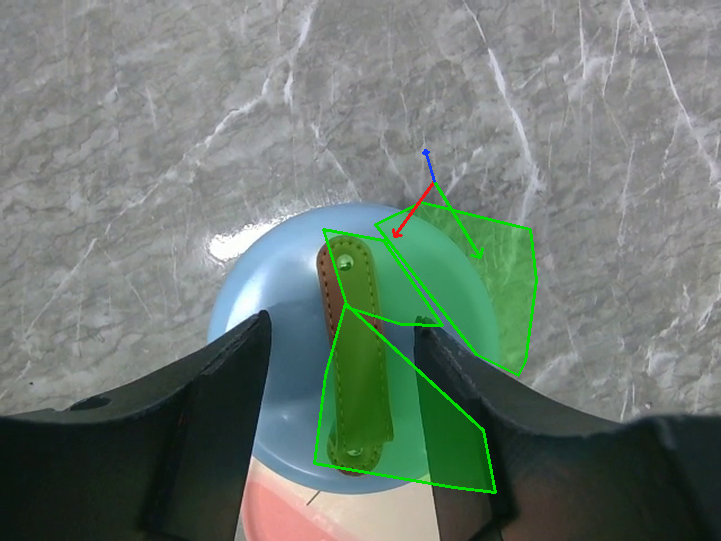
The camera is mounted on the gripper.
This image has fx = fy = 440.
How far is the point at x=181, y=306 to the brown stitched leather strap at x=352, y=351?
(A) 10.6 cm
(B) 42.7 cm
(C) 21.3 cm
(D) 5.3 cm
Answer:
C
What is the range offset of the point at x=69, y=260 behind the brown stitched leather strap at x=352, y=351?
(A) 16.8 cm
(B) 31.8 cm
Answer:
A
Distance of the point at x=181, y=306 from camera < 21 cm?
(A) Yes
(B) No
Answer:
B
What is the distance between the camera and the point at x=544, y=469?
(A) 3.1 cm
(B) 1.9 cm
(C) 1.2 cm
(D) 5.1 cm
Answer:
D
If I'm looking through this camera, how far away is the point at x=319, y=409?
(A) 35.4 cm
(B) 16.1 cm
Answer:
B
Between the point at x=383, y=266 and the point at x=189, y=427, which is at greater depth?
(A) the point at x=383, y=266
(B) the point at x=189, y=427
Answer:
A
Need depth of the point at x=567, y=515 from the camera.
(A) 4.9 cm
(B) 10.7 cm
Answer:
A
